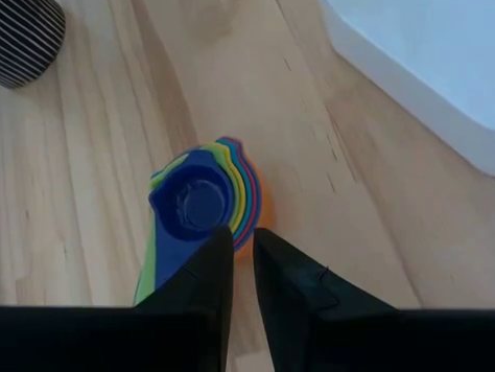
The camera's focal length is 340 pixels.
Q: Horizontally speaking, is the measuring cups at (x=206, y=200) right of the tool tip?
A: Nope.
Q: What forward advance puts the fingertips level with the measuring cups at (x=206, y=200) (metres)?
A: 0.108
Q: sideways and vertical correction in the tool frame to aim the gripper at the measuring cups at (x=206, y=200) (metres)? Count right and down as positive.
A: (-0.019, 0.028)
